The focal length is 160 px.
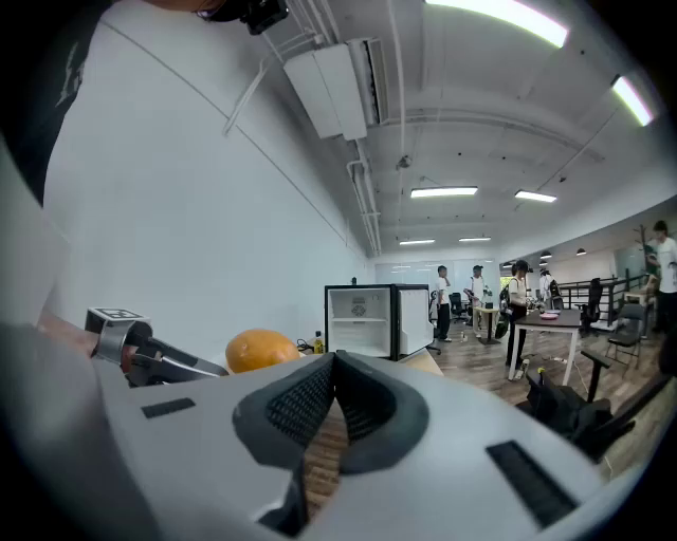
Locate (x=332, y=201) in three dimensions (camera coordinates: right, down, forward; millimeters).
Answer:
(-84, -1014, 2187)

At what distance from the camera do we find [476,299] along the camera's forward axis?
279.8 centimetres

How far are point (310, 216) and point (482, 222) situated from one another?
5.660 m

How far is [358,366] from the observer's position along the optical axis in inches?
3.43

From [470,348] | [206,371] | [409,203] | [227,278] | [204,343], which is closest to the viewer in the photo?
[206,371]

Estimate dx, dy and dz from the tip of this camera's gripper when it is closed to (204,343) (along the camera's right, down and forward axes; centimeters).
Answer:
(-52.7, 23.7, 38.8)

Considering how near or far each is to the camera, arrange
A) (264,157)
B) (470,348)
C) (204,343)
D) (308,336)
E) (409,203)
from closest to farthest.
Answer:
(204,343), (264,157), (308,336), (470,348), (409,203)

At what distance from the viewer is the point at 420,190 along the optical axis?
2.199 m

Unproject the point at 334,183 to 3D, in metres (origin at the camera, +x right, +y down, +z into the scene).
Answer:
(-0.058, -1.382, 2.309)

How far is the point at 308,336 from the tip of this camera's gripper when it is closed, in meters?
1.339

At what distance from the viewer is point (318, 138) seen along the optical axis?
1.714 metres

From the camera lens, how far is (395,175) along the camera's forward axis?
2.794 meters

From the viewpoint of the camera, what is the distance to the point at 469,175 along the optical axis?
244.9 cm

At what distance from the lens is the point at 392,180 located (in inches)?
114.56

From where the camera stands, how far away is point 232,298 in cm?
65.8

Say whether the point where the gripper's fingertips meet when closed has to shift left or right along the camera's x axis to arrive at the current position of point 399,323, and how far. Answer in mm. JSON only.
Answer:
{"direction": "right", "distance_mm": 331}

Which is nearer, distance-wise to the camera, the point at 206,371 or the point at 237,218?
the point at 206,371

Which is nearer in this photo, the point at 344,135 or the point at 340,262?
the point at 344,135

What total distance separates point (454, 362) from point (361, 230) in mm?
3328

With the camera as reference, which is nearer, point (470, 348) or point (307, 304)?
point (307, 304)

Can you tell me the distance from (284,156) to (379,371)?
143.1 cm

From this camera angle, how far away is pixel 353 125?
1178 millimetres

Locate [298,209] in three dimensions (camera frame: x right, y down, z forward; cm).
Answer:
(-33.7, -52.7, 128.7)

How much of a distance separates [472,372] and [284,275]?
248.9 centimetres

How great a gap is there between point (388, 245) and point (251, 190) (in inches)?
179.68

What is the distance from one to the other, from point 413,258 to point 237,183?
4751 millimetres

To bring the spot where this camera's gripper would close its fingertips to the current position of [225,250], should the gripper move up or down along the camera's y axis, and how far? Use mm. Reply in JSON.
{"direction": "up", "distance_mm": 147}
